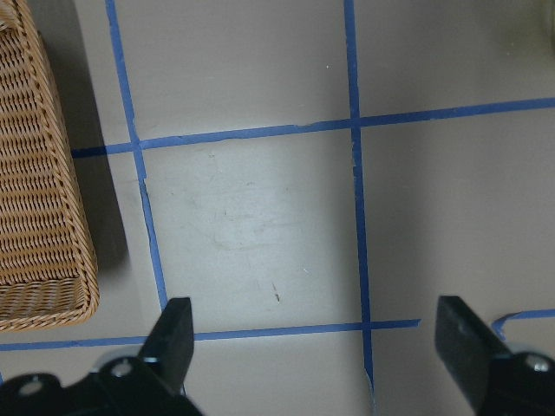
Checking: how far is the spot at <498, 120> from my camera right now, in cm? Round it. Somewhere near 42 centimeters.
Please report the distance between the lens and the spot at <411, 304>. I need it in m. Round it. I'd say 0.48 meters.
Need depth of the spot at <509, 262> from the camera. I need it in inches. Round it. 18 inches or so.
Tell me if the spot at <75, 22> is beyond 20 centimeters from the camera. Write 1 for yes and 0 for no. 1
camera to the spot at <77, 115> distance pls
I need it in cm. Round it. I'd estimate 44 centimeters.
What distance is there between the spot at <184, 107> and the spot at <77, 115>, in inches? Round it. Somewhere around 5 inches.
